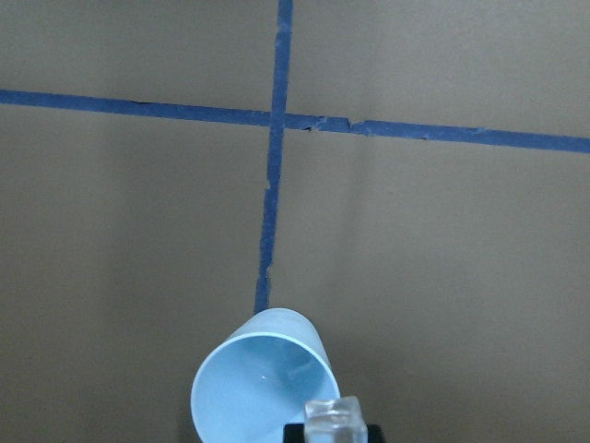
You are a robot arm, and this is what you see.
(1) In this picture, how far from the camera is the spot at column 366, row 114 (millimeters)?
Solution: Depth: 283 mm.
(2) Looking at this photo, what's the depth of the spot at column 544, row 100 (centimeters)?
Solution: 27.4 cm or so.
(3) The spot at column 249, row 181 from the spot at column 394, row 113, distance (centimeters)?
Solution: 10.7 cm
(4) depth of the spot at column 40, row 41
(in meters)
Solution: About 0.295 m from the camera.
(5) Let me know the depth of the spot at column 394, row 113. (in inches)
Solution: Somewhere near 11.1 in.
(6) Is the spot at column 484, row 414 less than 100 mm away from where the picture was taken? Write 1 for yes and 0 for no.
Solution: 0
